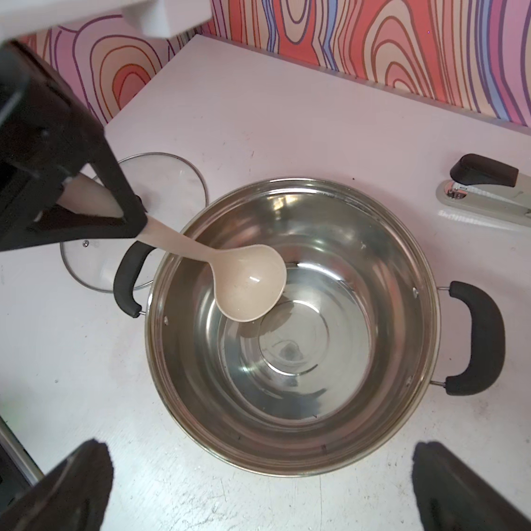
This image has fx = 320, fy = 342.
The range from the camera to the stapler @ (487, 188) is 38.5 centimetres.
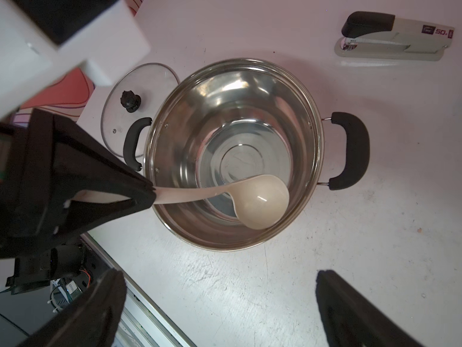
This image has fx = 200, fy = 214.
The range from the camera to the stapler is 31.4 centimetres.
